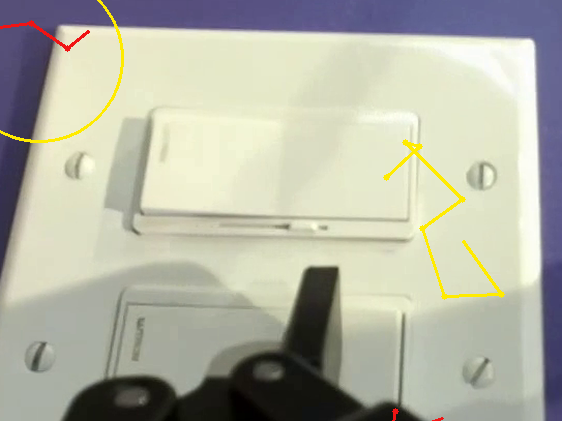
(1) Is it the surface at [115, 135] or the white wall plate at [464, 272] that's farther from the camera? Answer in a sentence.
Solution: The surface at [115, 135] is more distant.
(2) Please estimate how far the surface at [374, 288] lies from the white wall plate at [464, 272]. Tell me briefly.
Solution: approx 0.020 m
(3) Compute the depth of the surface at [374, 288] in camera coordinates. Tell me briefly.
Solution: 0.170 m, roughly.
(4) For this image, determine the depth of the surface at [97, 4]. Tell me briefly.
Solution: Close to 0.216 m.
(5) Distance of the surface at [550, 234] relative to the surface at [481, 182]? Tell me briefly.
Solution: Just about 0.021 m.
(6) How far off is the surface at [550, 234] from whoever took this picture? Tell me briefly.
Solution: About 0.174 m from the camera.
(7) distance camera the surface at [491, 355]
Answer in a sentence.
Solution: The surface at [491, 355] sits about 0.161 m away.
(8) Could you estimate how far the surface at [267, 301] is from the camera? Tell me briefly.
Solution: Roughly 0.174 m from the viewpoint.
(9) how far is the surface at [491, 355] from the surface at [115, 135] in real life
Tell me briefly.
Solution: Just about 0.105 m.
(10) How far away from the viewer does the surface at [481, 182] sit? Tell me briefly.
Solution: Close to 0.175 m.
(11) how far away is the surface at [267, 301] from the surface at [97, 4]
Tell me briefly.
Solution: Estimated: 0.099 m.
